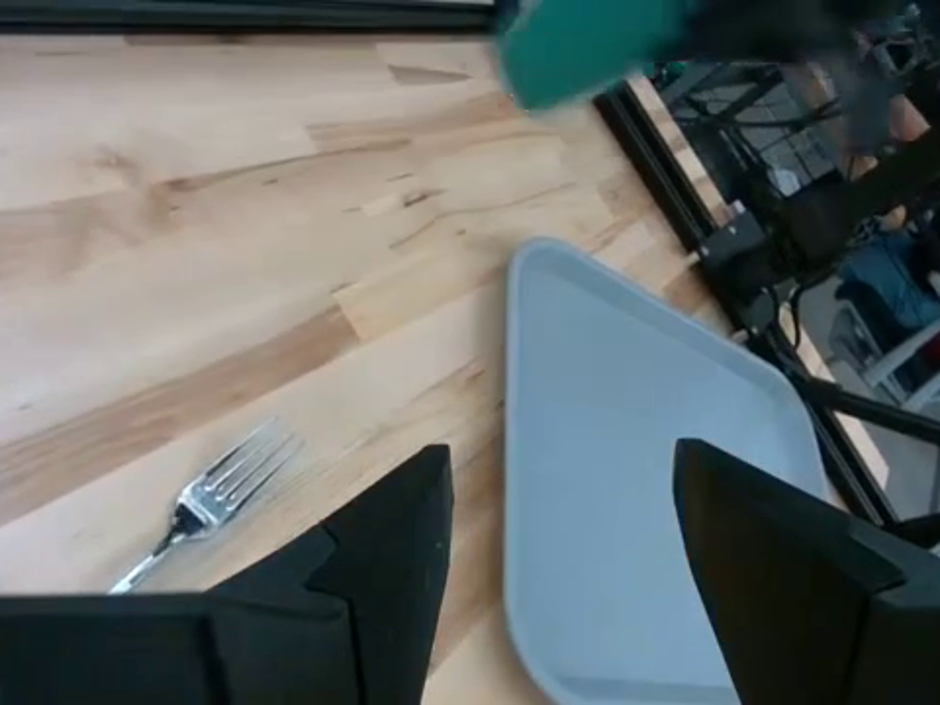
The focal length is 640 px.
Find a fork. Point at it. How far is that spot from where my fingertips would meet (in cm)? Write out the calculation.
Where the fingertips would meet: at (562, 470), depth ≈ 11.0 cm
Fork: at (237, 472), depth ≈ 31.8 cm
Forward = object depth − fingertip depth = 31.8 − 11.0 = 20.8 cm
Right of the fingertips ≈ -14.4 cm
Down from the fingertips ≈ 3.8 cm
Straight-line distance = √(forward² + right² + down²) = √(20.8² + (-14.4)² + 3.8²) = 25.6 cm
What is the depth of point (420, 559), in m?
0.081
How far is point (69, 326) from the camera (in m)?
0.295
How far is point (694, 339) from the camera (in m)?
0.661
